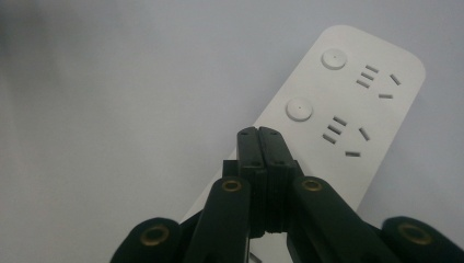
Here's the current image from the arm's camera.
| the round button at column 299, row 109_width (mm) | 15 |
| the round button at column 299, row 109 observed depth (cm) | 13.5 |
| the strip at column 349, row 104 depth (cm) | 13.6 |
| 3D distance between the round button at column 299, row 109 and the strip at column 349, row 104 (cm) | 2.9 |
